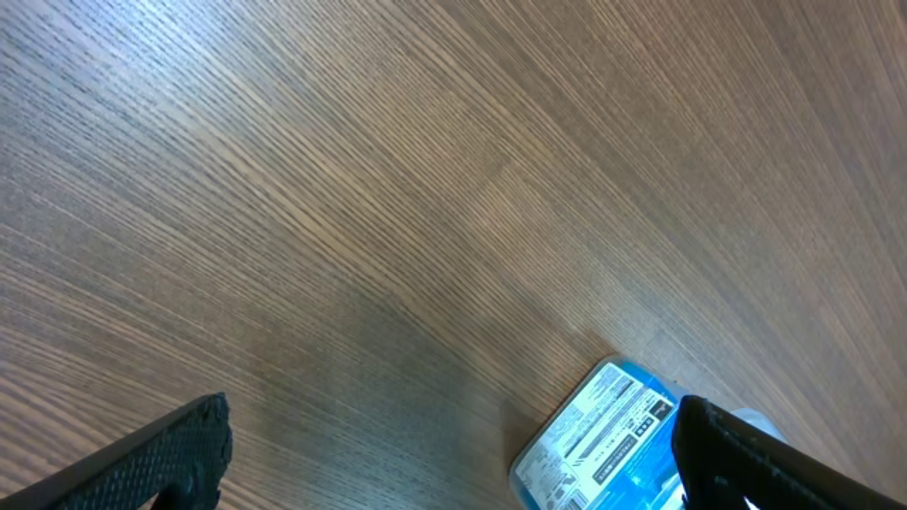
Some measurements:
How deep is the blue box seen at <603, 434> relative to the fingertips, in the gripper's pointing direction? (Unit: inches) Leave out the unit.
4.9
Operator check: the blue box seen at <603, 434> left or right of TCP?
right
In the wrist camera, up or down from the end effector centerline, how far is the blue box seen at <603, 434>? (Unit: inches) Leave out the unit. Use signs: + is down.
5.5
